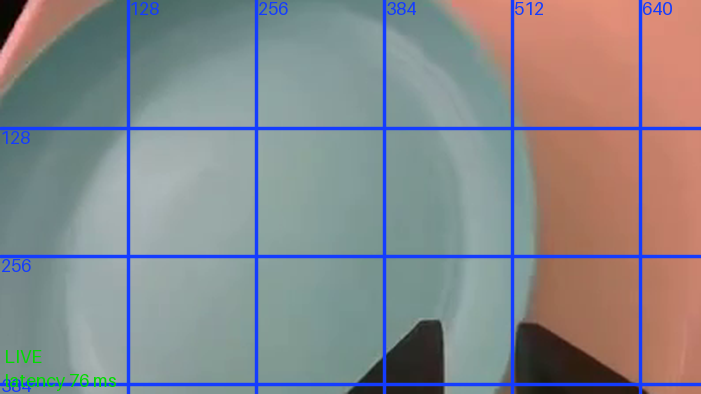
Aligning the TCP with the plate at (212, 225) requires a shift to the left.
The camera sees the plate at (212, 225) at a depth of 26.6 centimeters.
